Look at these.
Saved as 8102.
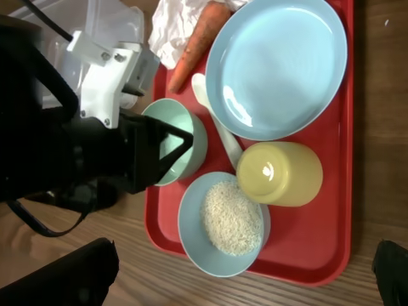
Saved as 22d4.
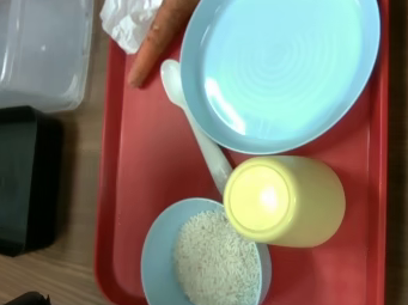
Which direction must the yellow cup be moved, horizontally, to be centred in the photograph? Left.
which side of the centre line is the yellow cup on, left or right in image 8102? Right.
